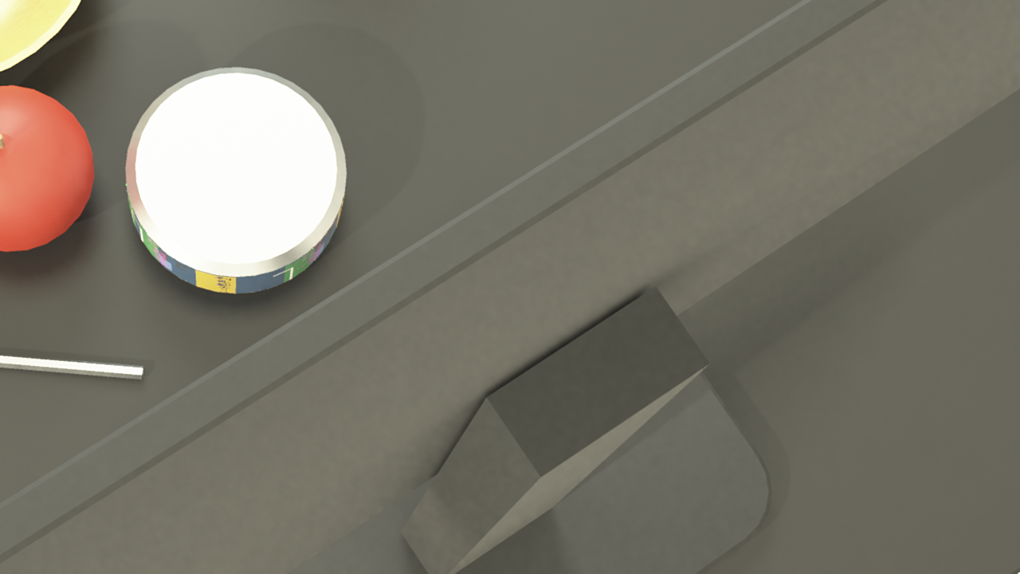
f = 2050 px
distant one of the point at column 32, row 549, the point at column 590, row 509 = the point at column 590, row 509
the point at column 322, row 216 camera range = 791 mm
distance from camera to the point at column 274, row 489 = 442 mm
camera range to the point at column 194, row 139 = 791 mm
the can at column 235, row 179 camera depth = 790 mm
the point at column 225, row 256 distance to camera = 782 mm
